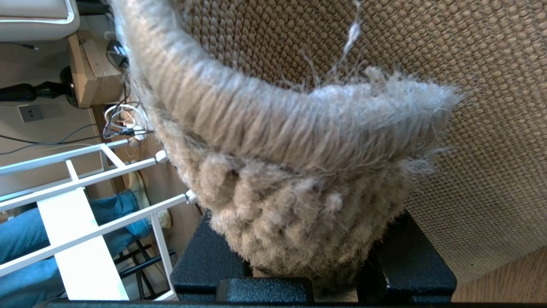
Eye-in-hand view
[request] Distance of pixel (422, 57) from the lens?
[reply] 11.8 centimeters
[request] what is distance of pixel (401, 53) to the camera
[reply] 11.8 centimeters
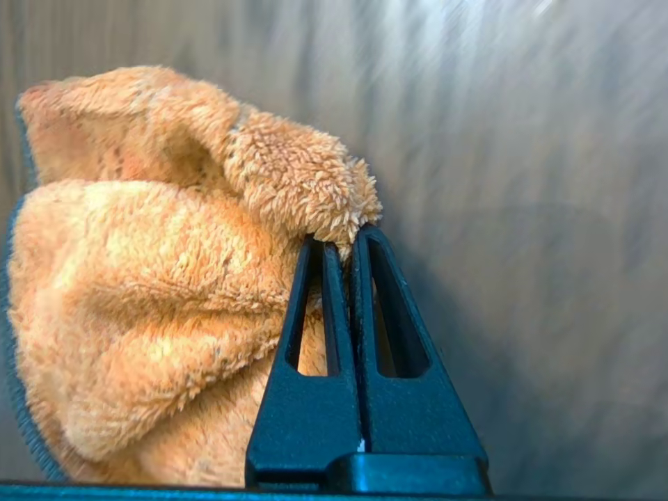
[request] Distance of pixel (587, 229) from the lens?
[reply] 11.9 centimeters
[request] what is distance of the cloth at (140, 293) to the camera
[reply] 12.4 centimeters
